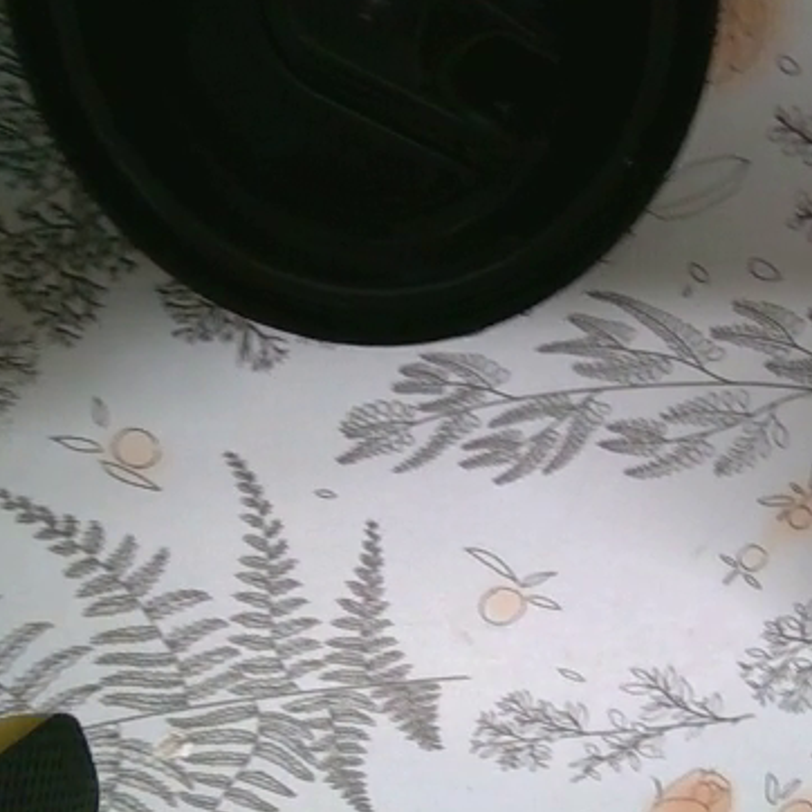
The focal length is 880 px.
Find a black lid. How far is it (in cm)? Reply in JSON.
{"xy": [375, 115], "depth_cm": 13.1}
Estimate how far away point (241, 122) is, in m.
0.13
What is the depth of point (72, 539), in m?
0.15
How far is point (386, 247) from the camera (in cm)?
13.4
